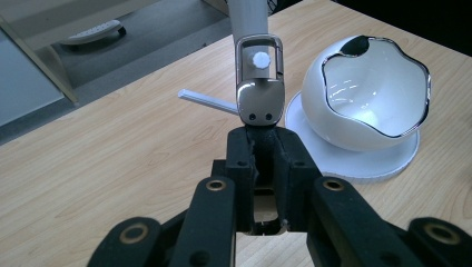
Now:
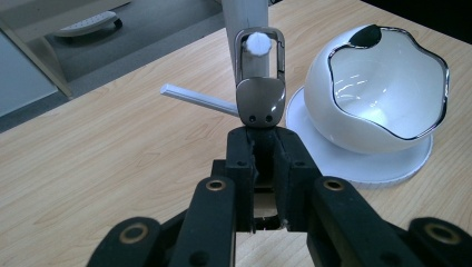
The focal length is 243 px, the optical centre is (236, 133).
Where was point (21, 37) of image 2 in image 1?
[30, 45]
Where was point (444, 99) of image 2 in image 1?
[427, 101]
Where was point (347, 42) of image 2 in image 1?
[339, 51]
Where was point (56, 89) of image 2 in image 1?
[62, 96]
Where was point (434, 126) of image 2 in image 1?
[417, 125]
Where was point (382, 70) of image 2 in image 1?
[372, 75]
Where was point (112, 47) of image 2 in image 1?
[117, 54]
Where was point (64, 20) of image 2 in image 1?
[71, 29]
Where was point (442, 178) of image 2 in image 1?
[428, 173]
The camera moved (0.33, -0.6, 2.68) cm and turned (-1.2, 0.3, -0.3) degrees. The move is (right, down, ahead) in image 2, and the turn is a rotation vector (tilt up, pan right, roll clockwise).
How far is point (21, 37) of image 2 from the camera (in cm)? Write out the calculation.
In image 1: (30, 45)
Lens distortion: small
Without the rotation = (30, 45) rotated by (1.2, -0.3, 0.3) degrees = (27, 38)
Shift in x = 27 - 21 = 6 px, too small to triangulate
Depth ≈ 109.2 cm
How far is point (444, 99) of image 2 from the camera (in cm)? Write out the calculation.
In image 1: (427, 101)
Lens distortion: small
Without the rotation = (427, 101) rotated by (1.2, -0.3, 0.3) degrees = (426, 97)
Shift in x = 426 - 444 = -18 px
Pixels from centre = 426 - 236 = 190 px
Depth = (focal length · move right - pixels from centre · move ahead) / shift = (243 · 0.33 - 190 · 2.68) / (-18) = (80.19 - 509.2) / (-18) = -429.01 / (-18) = 23.8 cm
